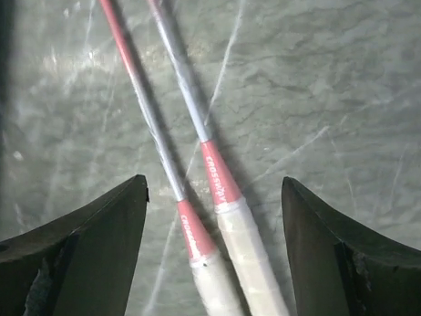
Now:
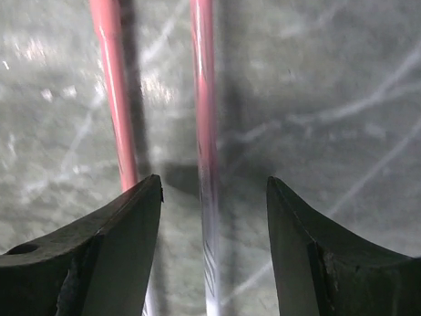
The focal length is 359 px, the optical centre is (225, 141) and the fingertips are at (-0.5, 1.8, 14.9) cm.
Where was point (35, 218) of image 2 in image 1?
[75, 103]
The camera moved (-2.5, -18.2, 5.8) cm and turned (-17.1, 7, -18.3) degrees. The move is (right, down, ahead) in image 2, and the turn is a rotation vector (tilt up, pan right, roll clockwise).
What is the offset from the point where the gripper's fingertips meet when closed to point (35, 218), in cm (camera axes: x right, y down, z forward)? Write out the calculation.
Same point in image 1: (75, 103)
Lens distortion: small
Without the rotation = (75, 103) rotated by (17.1, -7, 18.3) degrees = (44, -80)
Parallax in y = -80 - 218 = -298 px
Pixels from centre = -80 - 141 = -221 px
Depth = (focal length * move down - pixels from centre * move ahead) / parallax = (359 * (-18.2) - (-221) * 5.8) / (-298) = (-6533.8 - (-1281.8)) / (-298) = -5252 / (-298) = 17.6 cm
Right of the camera = (x - centre x) * depth / focal length = (35 - 225) * 17.6 / 359 = -9.3 cm
Down from the camera = (y - centre y) * depth / focal length = (218 - 141) * 17.6 / 359 = 3.8 cm
Offset = (right, down, depth) - fingertips = (-9.3, 3.8, 17.6) - (-0.5, 1.8, 14.9) = (-8.8, 2.0, 2.7) cm
Would closing now pinch that exact spot? no
